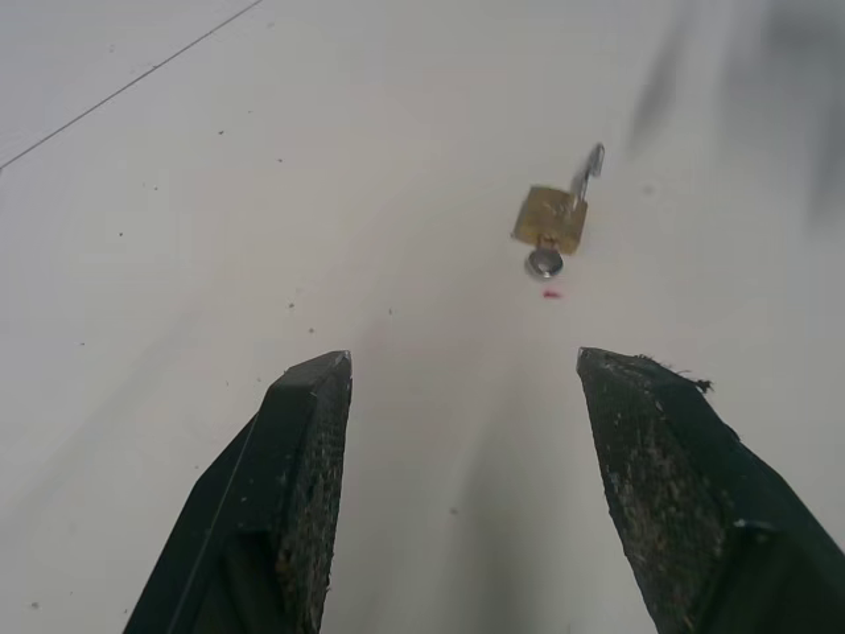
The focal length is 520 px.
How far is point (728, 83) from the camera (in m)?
0.28
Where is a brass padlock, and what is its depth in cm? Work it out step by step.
Pixel: (552, 214)
Edge pixels: (527, 196), (585, 215)
Apparent size = sqrt((585 - 527)**2 + (215 - 196)**2) = 61 px
True size ~ 2.4 cm
Depth = focal length * true size / apparent size = 520 * 2.4 / 61 = 20.5 cm
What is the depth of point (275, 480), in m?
0.06
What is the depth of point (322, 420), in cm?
7.8
